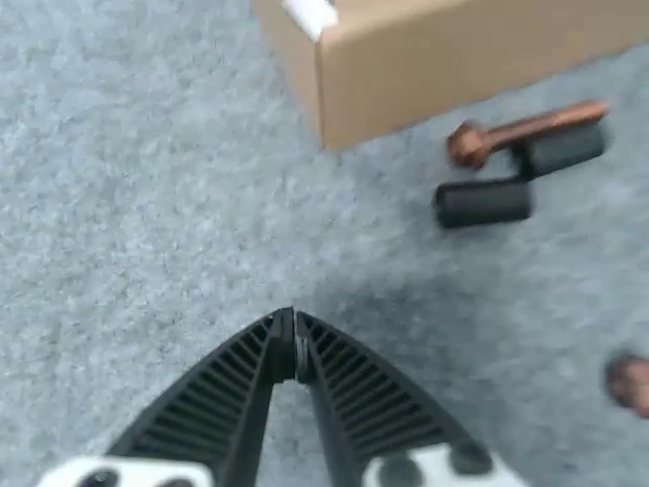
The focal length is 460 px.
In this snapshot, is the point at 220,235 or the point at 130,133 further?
the point at 130,133

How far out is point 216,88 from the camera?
22.1cm

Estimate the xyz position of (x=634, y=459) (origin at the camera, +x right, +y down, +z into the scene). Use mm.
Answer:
(106, 74, 155)

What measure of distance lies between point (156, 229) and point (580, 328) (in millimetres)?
172

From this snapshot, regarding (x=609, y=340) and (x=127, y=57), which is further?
(x=127, y=57)

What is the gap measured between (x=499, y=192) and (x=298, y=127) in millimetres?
93

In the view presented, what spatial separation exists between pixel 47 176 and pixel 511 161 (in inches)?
8.05

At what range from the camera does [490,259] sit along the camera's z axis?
0.18 metres

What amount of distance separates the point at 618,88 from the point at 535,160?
7.2 cm

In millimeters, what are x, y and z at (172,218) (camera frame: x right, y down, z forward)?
(-64, -11, 194)

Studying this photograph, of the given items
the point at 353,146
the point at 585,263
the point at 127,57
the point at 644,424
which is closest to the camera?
the point at 644,424

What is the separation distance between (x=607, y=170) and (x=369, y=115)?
10.6 cm

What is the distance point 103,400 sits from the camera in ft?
0.55

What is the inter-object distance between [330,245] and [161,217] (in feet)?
0.24

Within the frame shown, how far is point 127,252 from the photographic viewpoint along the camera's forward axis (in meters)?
0.19

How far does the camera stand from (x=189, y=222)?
0.19m

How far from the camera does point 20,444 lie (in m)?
0.16

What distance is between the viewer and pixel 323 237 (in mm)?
190

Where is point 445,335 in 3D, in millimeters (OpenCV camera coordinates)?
(46, 35, 173)

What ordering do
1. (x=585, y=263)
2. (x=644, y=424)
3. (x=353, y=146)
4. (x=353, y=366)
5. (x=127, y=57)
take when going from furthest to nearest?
(x=127, y=57) → (x=353, y=146) → (x=585, y=263) → (x=644, y=424) → (x=353, y=366)

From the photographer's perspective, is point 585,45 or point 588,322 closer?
point 588,322

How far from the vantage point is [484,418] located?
162mm

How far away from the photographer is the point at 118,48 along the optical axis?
23.1 centimetres
